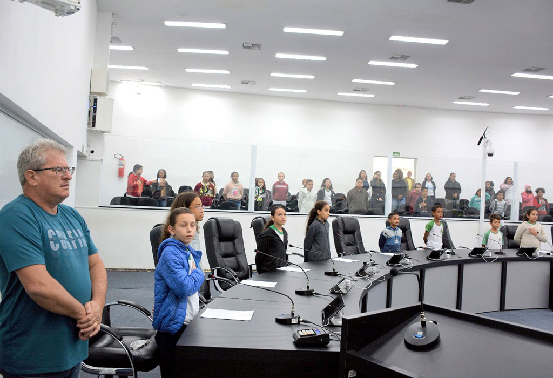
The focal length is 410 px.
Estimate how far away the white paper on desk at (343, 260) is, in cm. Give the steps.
Edge pixels: (332, 258), (357, 262)
True size across the line of sight: about 27.1 cm
Size in the image = sqrt((357 - 332)^2 + (262 - 258)^2) = 25 px
Distance = focal length * true size / size in the image = 410 * 27.1 / 25 = 444.4 cm
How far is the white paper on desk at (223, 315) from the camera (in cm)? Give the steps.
Edge pixels: (201, 313), (252, 315)
True size across the line of sight: about 25.3 cm
Size in the image = sqrt((252 - 201)^2 + (315 - 313)^2) = 51 px
Distance = focal length * true size / size in the image = 410 * 25.3 / 51 = 203.4 cm
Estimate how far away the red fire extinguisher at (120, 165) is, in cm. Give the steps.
Edge pixels: (118, 153), (123, 177)
True size across the line of sight: about 40.1 cm
Size in the image = sqrt((123 - 118)^2 + (177 - 153)^2) = 25 px
Distance = focal length * true size / size in the image = 410 * 40.1 / 25 = 657.6 cm
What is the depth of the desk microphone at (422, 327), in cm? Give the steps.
Edge pixels: (408, 271), (424, 350)
True size across the line of sight: about 21.6 cm
Size in the image = sqrt((424 - 408)^2 + (350 - 271)^2) = 81 px
Distance = focal length * true size / size in the image = 410 * 21.6 / 81 = 109.3 cm
